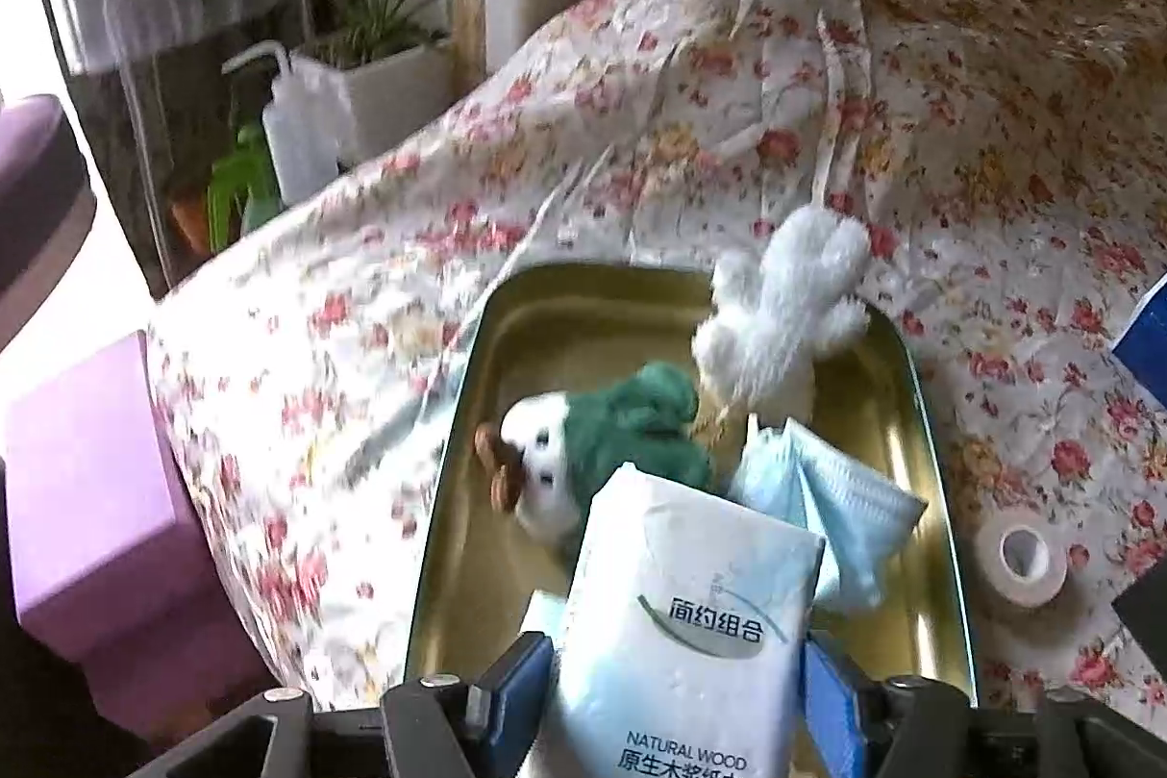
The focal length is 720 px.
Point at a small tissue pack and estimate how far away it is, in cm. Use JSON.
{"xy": [671, 711], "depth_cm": 12.4}
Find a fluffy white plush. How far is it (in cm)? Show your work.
Location: (788, 307)
Edge pixels: (712, 292), (859, 335)
Span in pixels = √((859 - 712)² + (335 - 292)²) = 153 px
Real span ≈ 7.1 cm
Distance = focal length · real span / span in pixels = 720 · 7.1 / 153 = 33.4 cm
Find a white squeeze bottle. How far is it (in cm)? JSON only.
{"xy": [302, 155], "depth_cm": 54.4}
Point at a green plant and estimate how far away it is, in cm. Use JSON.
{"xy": [377, 25], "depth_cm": 53.5}
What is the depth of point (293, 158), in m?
0.540
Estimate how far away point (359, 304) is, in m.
0.348
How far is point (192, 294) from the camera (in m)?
0.364
